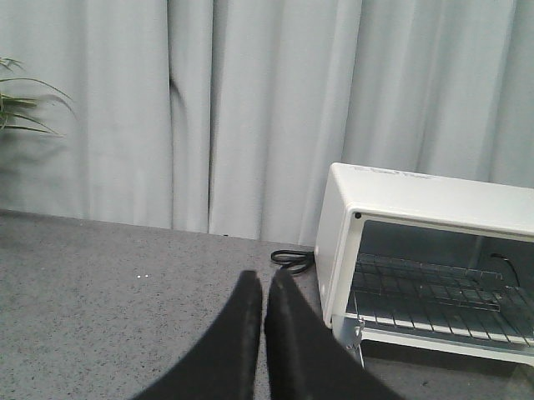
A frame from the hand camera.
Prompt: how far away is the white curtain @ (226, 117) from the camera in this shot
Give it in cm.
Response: The camera is 74.9 cm from the white curtain @ (226, 117).

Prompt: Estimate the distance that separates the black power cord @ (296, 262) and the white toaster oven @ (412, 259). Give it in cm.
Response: About 20.2 cm.

